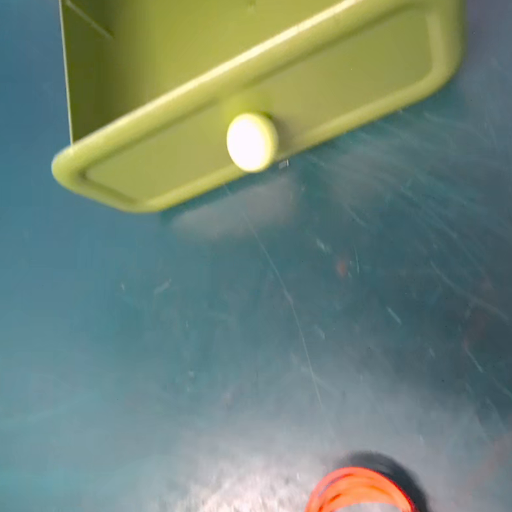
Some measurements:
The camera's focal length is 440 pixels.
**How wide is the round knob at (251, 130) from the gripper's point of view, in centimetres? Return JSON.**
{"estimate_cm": 2.4}

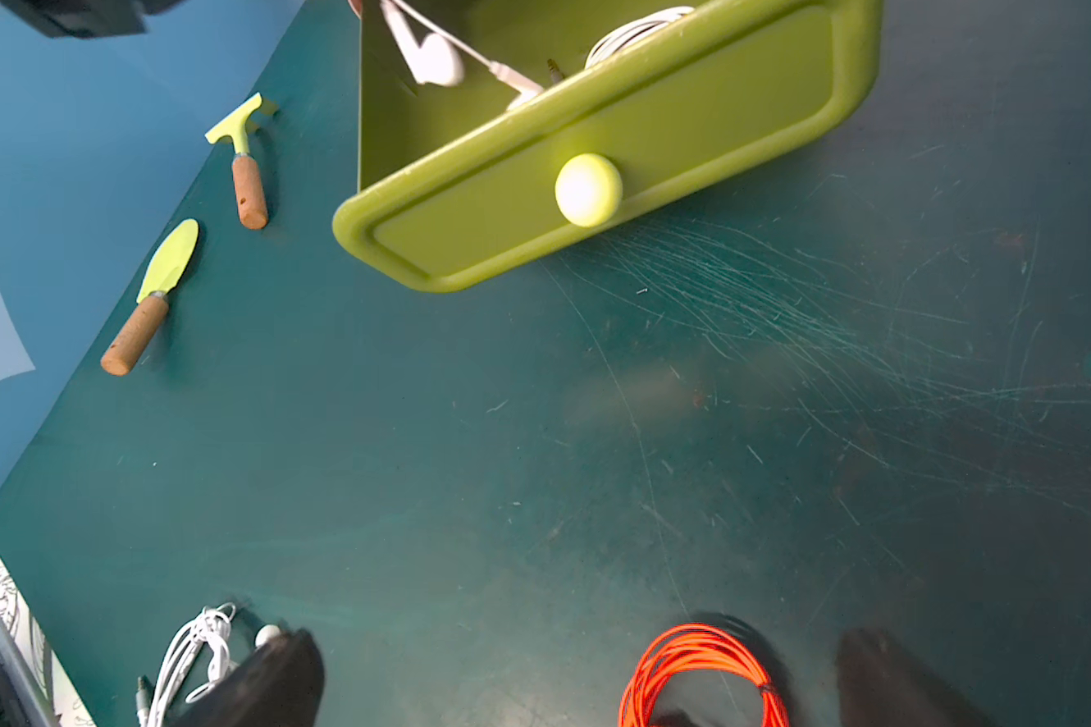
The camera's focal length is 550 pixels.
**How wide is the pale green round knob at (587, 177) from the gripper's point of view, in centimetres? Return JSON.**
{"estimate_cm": 2.4}

